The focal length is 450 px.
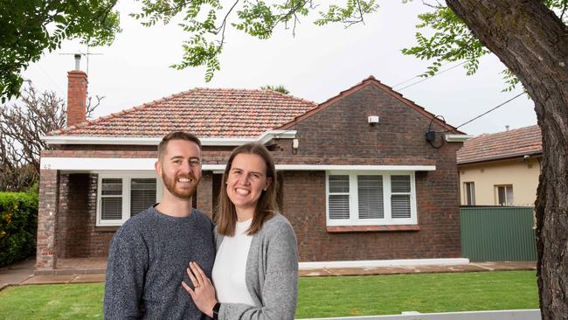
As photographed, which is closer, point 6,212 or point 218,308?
point 218,308

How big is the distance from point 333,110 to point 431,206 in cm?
410

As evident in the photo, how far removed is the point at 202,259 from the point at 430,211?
1206 centimetres

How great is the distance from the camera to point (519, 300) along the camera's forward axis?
809cm

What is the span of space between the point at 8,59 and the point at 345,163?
976 centimetres

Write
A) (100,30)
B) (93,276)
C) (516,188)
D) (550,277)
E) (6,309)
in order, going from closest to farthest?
(550,277)
(100,30)
(6,309)
(93,276)
(516,188)

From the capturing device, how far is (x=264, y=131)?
14.0 metres

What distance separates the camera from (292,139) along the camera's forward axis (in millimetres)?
12758

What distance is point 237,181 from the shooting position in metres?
2.41

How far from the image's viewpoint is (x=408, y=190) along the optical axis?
1357cm

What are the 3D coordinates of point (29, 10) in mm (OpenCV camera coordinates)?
(-1997, -1175, 3527)

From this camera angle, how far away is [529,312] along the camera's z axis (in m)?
4.80

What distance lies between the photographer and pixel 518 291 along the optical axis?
8969mm

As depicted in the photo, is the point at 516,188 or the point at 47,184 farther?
the point at 516,188

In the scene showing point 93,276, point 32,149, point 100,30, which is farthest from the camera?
point 32,149

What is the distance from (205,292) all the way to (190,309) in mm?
146

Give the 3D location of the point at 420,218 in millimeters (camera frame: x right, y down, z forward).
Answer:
(4047, 1720, 13312)

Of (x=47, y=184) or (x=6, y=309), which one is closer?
(x=6, y=309)

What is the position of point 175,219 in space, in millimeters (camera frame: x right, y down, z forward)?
(-590, 320, 2439)

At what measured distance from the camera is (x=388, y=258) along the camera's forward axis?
1294 cm

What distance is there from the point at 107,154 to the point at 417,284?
27.3 ft

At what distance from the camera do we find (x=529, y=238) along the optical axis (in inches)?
543

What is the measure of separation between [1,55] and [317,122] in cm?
987
